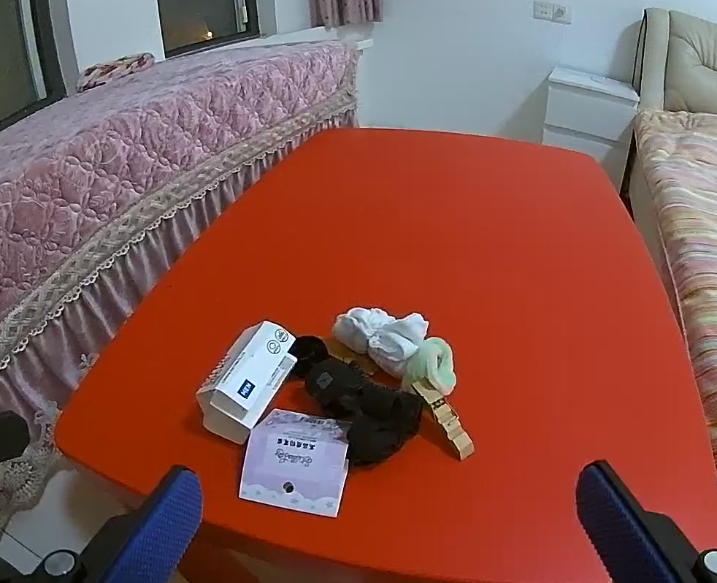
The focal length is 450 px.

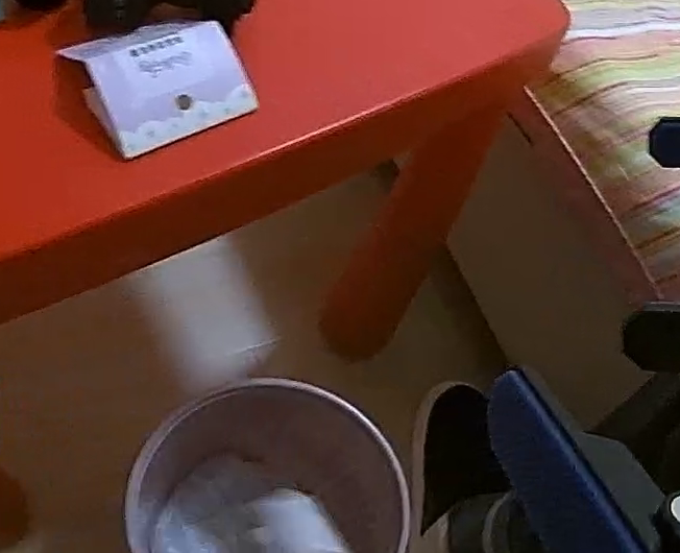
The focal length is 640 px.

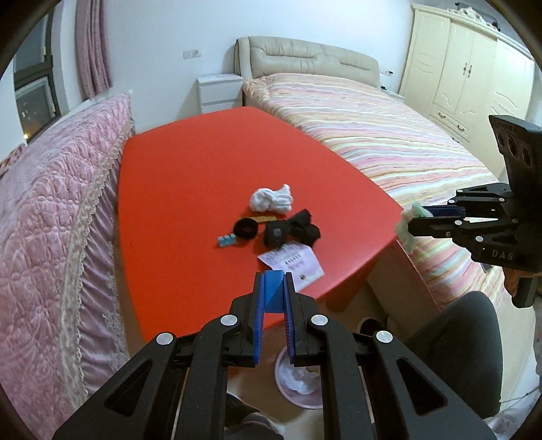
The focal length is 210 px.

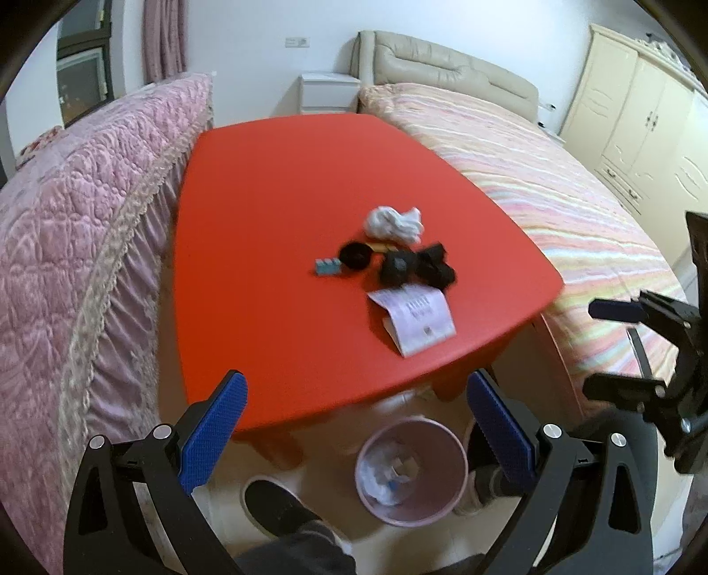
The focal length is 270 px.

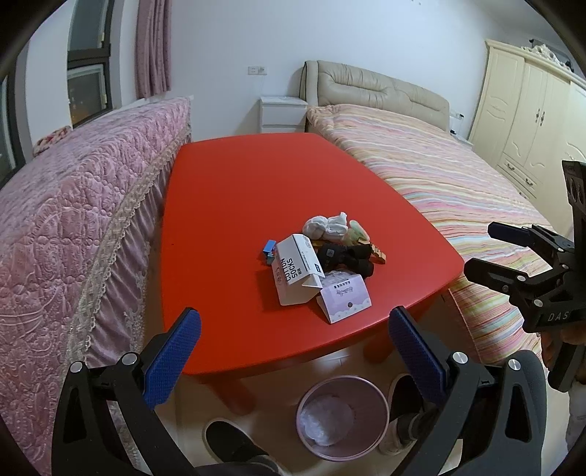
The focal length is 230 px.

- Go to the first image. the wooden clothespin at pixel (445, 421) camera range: 27.4 centimetres
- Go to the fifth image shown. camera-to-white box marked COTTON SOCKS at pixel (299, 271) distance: 24.5 centimetres
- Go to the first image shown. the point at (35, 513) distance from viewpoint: 41.7 centimetres
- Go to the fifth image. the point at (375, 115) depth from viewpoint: 140.8 centimetres
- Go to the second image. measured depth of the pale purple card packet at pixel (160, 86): 24.4 centimetres
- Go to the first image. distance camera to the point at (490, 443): 27.6 centimetres
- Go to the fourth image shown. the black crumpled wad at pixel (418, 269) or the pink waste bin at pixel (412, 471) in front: the black crumpled wad
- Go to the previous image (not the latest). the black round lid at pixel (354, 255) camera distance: 28.5 centimetres
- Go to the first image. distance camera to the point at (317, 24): 175.6 centimetres
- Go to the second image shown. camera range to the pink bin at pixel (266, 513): 58.8 centimetres
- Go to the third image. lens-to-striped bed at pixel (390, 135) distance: 83.5 centimetres
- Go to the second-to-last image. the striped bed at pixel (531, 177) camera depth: 76.8 centimetres
